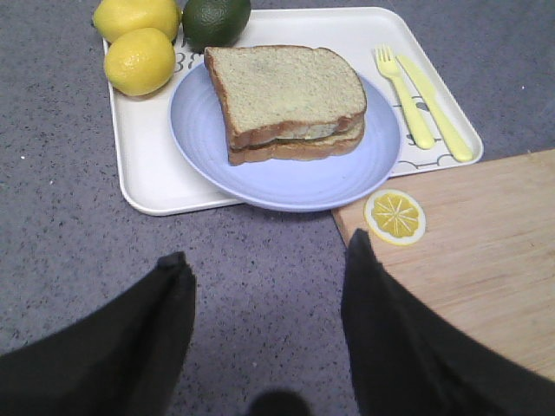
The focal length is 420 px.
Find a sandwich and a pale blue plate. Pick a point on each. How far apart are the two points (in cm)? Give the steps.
Sandwich: pixel (293, 100), depth ~ 38.0 cm
Pale blue plate: pixel (326, 184), depth ~ 39.9 cm
Offset across the image ~ 8.1 cm
Depth offset = 39.9 - 38.0 = 1.9 cm
Straight-line distance = sqrt(offset across the image**2 + depth offset**2) = sqrt(8.1**2 + 1.9**2) = 8.3 cm
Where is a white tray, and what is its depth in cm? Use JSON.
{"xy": [159, 184], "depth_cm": 38.4}
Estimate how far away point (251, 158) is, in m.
0.389
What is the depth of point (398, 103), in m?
0.495
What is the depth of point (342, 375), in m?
0.322
